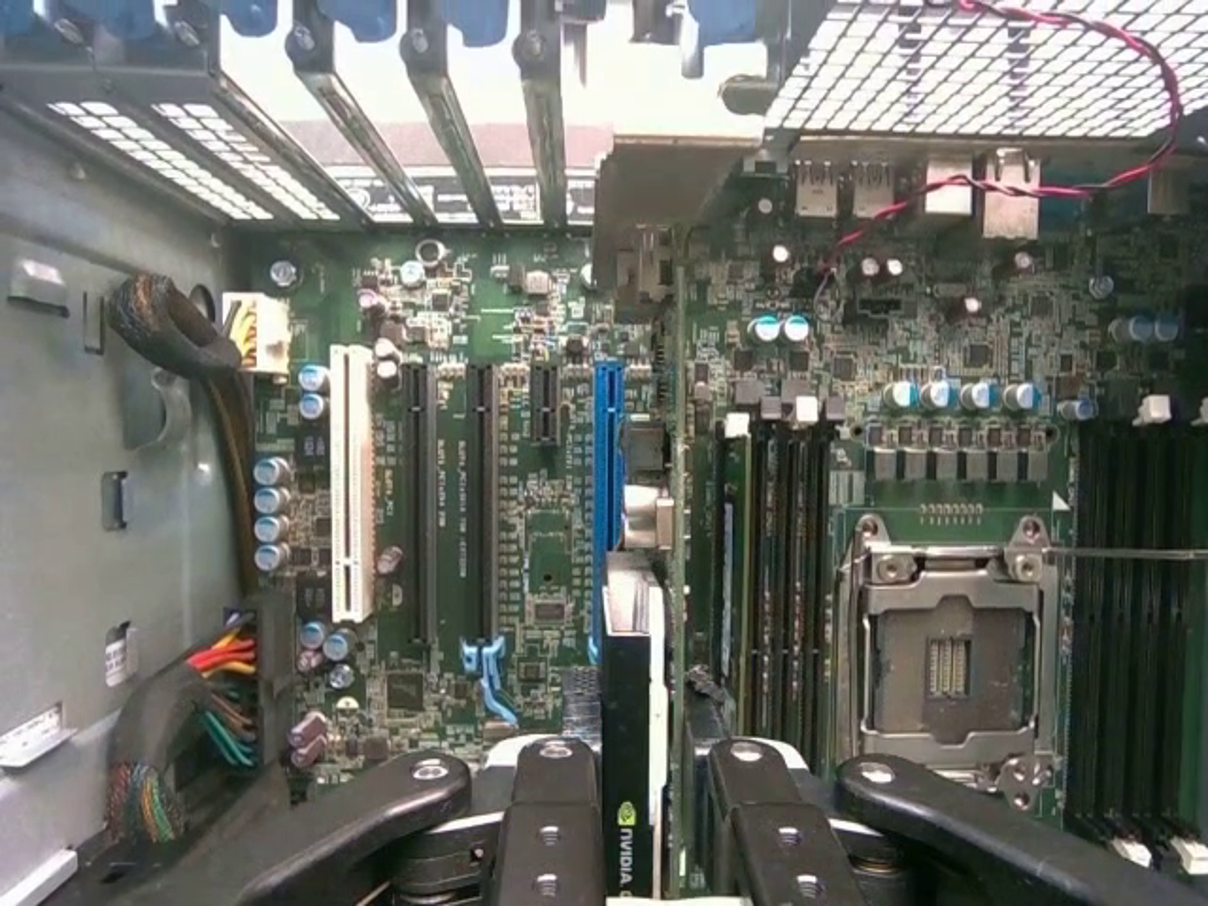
the empty processor socket width (real) - 70 millimeters
